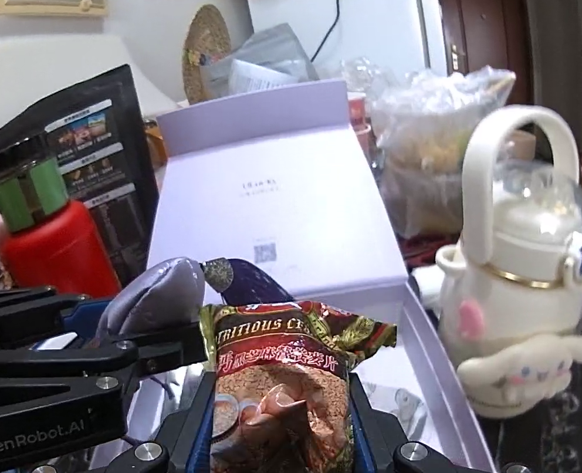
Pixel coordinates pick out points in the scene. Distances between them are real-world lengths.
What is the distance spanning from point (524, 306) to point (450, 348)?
5.9 centimetres

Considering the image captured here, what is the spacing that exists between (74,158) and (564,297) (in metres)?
0.452

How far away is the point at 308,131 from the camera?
0.410 metres

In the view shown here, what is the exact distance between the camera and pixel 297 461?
8.4 centimetres

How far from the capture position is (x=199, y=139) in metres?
0.412

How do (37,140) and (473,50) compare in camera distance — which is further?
(473,50)

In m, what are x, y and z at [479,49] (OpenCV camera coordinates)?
(1.853, -1.934, 2.911)

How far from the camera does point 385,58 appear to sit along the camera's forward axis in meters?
0.838

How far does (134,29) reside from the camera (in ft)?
2.005

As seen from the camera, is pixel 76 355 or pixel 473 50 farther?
pixel 473 50

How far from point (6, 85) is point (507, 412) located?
2.233 feet

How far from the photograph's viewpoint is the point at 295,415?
0.273ft

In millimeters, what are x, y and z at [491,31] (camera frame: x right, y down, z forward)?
(1967, -2103, 2768)

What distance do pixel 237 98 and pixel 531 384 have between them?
0.385 m

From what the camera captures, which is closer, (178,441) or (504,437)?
(178,441)

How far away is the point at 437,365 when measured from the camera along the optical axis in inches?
8.30

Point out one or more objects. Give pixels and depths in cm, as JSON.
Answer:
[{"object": "black food bag", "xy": [95, 132], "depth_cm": 35.1}, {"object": "white kettle-shaped bottle", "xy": [518, 285], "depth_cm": 15.6}, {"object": "red bottle", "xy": [54, 250], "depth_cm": 27.0}, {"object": "brown cereal snack packet", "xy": [289, 385], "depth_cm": 9.0}]

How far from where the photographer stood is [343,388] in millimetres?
90
